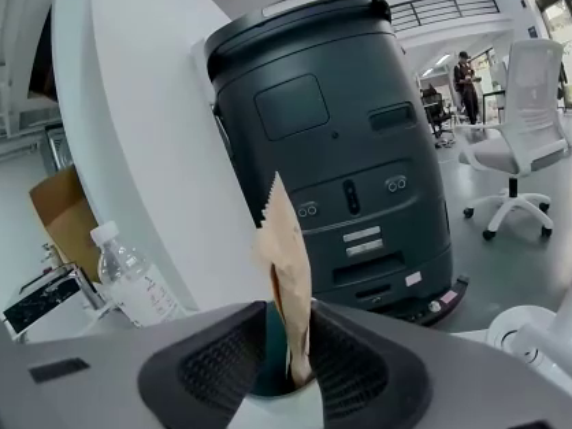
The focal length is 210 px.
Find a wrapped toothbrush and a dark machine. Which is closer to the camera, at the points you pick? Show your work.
Wrapped toothbrush: at (285, 258), depth ≈ 9.8 cm
Dark machine: at (340, 162), depth ≈ 46.3 cm
Comparison: 9.8 < 46.3
Answer: wrapped toothbrush
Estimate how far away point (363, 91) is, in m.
0.415
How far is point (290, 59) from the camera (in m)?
0.412
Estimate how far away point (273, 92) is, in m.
0.440
